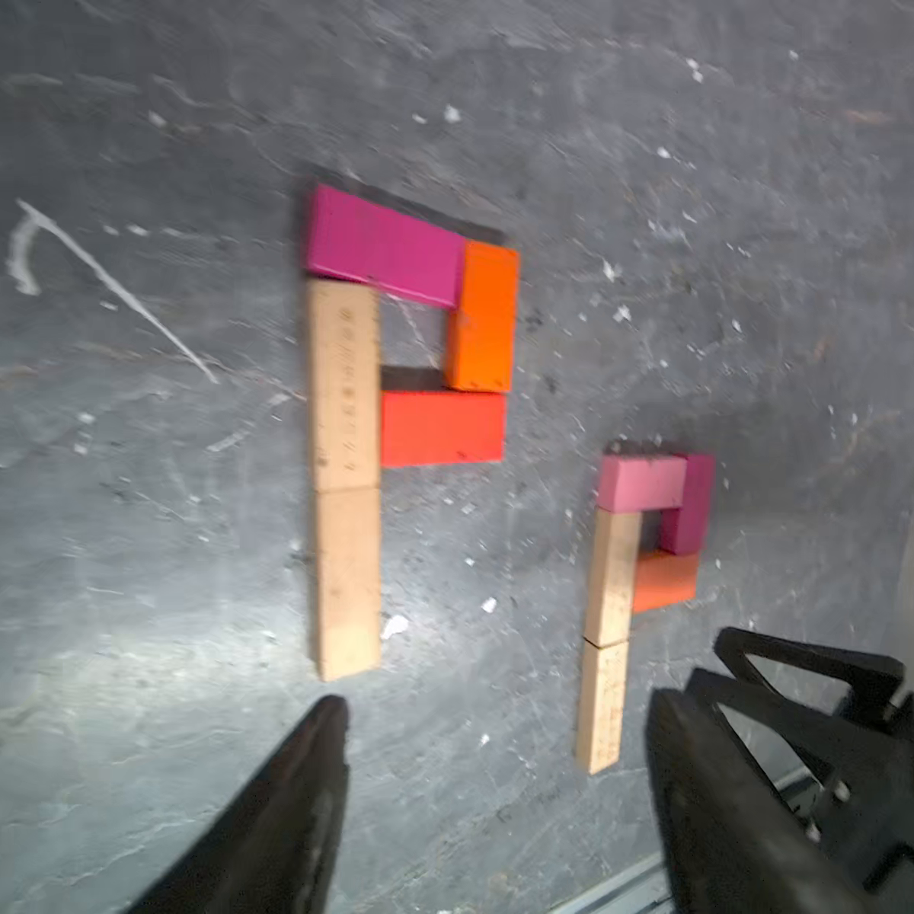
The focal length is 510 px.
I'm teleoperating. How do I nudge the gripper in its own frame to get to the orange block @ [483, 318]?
Move the gripper 0.7 cm left, 3.0 cm up and 16.0 cm forward.

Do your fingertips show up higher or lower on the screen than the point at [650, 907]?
The fingertips are higher in the photo.

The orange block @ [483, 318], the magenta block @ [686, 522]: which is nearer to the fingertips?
It would be the orange block.

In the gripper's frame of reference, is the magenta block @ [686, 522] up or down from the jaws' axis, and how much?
Move 10.5 cm down.

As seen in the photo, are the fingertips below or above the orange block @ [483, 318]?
In the photo, the fingertips are below the orange block @ [483, 318].

